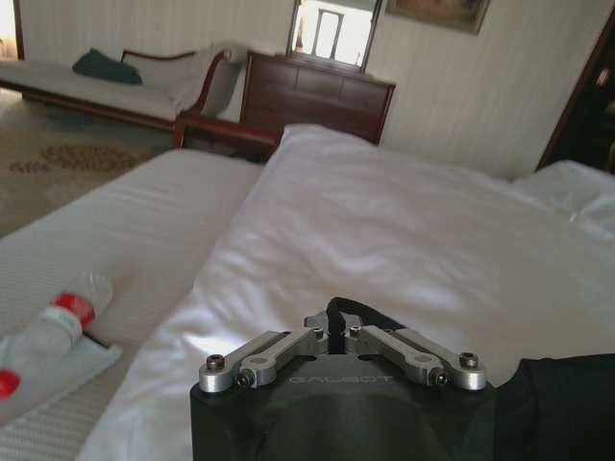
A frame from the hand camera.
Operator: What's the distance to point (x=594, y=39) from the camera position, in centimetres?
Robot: approximately 307.6 cm
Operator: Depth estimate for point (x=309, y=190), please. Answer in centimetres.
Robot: approximately 90.8 cm
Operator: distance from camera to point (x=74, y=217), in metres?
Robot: approximately 0.897 m
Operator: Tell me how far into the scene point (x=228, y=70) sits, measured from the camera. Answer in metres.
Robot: approximately 2.842 m
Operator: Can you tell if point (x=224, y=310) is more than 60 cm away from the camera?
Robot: no
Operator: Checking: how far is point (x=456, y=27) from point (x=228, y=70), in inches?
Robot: approximately 74.8 in
